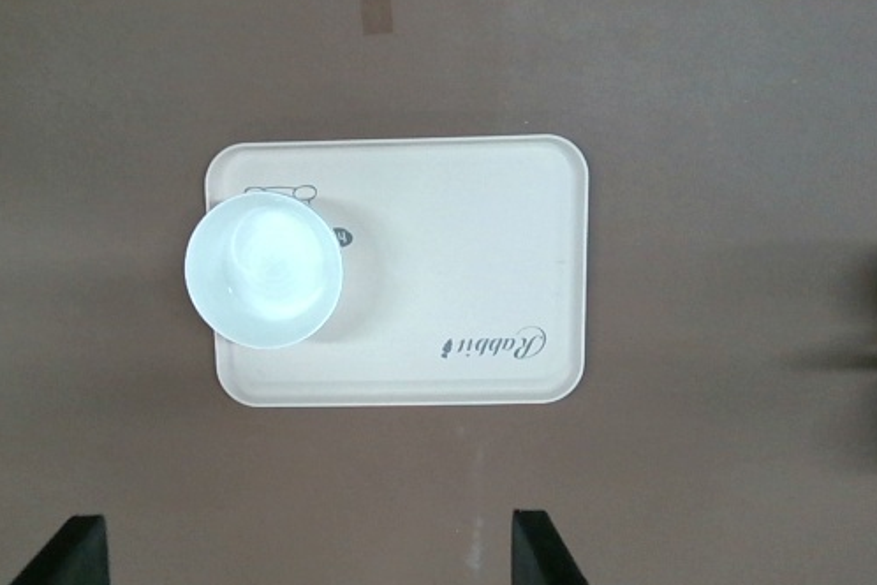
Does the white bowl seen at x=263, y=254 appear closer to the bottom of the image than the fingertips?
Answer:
no
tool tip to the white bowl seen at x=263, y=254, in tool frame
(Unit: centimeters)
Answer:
6.5 to the left, 3.8 up, 38.9 forward
